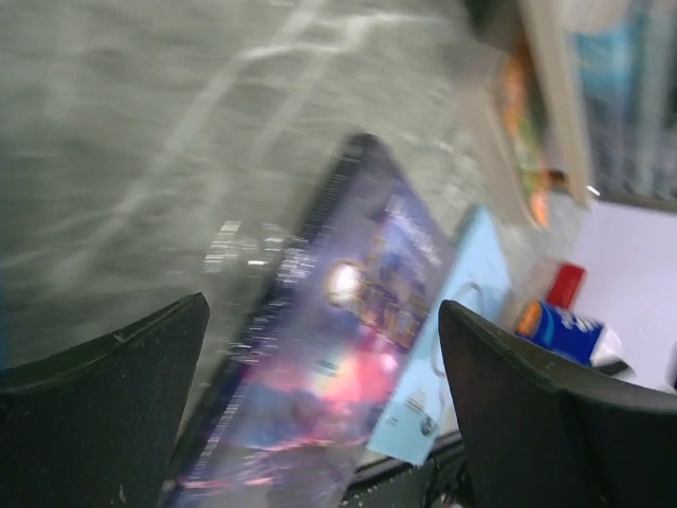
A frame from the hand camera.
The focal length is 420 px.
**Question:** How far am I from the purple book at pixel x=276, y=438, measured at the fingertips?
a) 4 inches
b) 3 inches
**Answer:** a

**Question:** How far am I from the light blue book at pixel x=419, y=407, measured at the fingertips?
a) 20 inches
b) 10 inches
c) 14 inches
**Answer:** b

